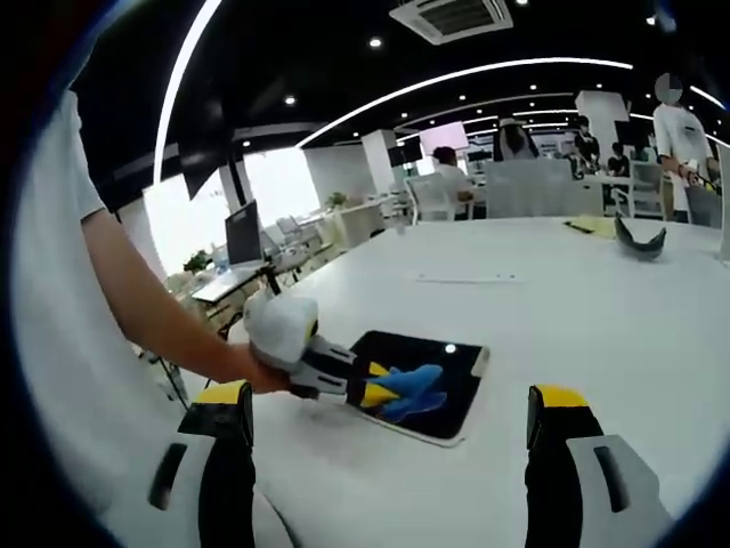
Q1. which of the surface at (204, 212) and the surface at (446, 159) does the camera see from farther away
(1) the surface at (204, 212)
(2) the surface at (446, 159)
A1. 1

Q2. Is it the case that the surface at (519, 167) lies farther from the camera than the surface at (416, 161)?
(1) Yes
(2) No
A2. 2

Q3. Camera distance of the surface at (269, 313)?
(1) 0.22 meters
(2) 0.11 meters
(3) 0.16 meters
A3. 1

